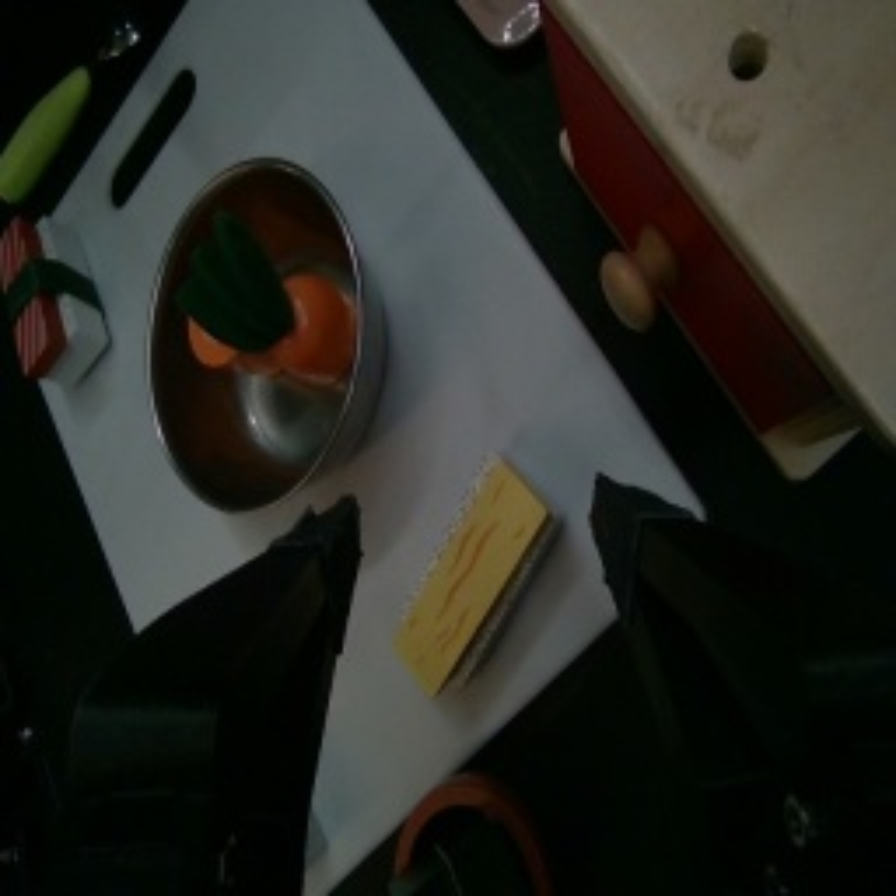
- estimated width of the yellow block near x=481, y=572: 3.0 centimetres
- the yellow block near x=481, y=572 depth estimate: 22.0 centimetres
